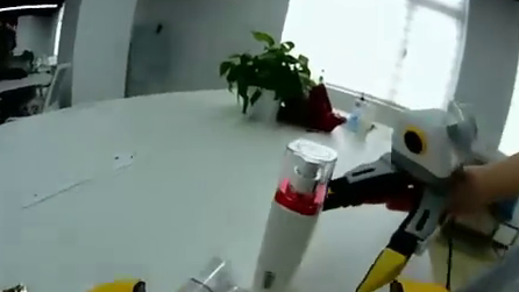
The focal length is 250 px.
### If the bottle at (307, 159) is ranked as less distant from the camera than the potted plant, is that ranking wrong or correct? Answer in JSON.
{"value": "correct"}

### With a depth crop keeping only points closer than some threshold, which of the bottle at (307, 159) or the potted plant could be kept while the other is removed? Answer in JSON.
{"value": "the bottle"}

